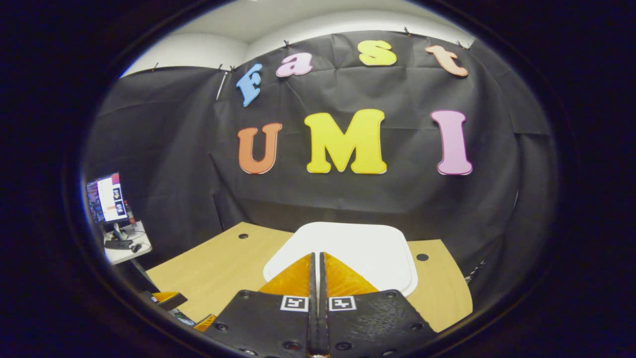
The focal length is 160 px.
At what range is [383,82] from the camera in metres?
0.538

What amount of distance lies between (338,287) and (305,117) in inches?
29.85

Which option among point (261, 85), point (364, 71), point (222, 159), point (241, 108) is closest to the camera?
point (364, 71)

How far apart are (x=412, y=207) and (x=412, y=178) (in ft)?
0.459

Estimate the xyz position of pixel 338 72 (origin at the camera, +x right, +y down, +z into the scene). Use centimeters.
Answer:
(9.2, -63.3, 60.1)

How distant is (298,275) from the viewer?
10.5cm

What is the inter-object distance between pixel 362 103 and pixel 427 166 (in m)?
0.410

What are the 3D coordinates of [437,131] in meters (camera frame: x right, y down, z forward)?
(0.482, -0.246, 0.479)

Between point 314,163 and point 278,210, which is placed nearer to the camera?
point 314,163

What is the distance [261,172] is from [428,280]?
3.177 ft

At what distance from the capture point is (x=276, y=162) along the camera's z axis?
78.7 cm

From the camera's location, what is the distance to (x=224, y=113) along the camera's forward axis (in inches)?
34.07

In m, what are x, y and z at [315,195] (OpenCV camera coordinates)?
(-0.019, 0.061, 0.752)

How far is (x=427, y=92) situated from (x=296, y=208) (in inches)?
35.65

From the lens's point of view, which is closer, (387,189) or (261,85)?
(387,189)

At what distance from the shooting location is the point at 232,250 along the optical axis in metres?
0.608

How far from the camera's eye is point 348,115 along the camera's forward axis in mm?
627

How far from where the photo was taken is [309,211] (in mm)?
771

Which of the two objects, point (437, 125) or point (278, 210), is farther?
point (278, 210)

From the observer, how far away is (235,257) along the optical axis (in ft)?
1.838

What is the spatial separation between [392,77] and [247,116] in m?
0.842

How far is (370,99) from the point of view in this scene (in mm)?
580

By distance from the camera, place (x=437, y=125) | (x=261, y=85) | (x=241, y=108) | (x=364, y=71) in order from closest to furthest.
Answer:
(x=437, y=125) < (x=364, y=71) < (x=261, y=85) < (x=241, y=108)
